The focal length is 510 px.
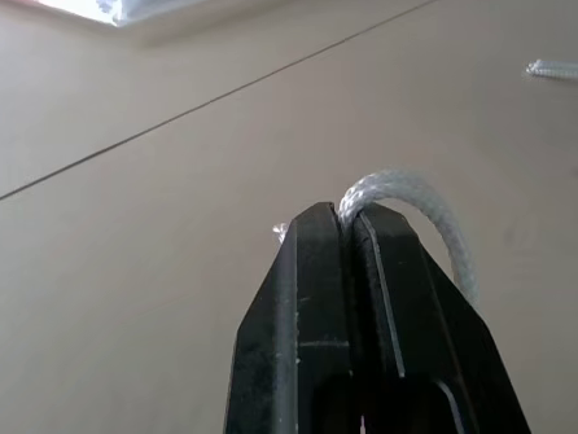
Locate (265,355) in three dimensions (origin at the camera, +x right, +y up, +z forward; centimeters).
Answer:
(-0.3, -1.7, 6.2)

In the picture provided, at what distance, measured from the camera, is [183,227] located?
0.630 feet

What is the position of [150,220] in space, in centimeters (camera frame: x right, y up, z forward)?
(-5.3, -0.1, 19.6)

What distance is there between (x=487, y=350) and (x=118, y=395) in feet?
0.381

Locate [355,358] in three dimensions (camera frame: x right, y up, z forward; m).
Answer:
(0.008, -0.017, 0.062)

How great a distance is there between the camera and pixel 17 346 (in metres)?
0.159

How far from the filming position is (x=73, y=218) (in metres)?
0.200

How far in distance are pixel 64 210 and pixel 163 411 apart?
9.9cm

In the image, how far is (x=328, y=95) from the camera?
250 mm

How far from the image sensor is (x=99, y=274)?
0.587 feet

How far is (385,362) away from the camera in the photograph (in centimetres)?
6.0

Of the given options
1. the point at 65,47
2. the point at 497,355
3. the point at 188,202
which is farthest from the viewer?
the point at 65,47

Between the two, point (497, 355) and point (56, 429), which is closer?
point (497, 355)

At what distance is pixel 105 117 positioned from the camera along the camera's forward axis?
0.781ft

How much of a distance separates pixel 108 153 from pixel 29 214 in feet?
0.140

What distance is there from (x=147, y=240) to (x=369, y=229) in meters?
0.127

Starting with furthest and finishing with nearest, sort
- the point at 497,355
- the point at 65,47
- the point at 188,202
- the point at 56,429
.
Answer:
1. the point at 65,47
2. the point at 188,202
3. the point at 56,429
4. the point at 497,355

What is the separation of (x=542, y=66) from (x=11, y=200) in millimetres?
252

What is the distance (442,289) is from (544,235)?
12.8 centimetres

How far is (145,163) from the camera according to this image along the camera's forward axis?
0.221 m

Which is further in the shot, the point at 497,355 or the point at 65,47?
the point at 65,47

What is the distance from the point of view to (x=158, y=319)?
16.4 cm

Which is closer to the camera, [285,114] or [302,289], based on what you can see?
[302,289]
